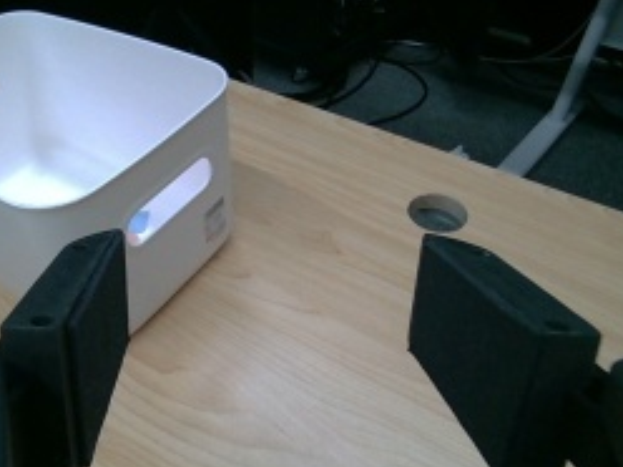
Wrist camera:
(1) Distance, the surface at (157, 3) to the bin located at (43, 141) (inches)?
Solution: 36.7 in
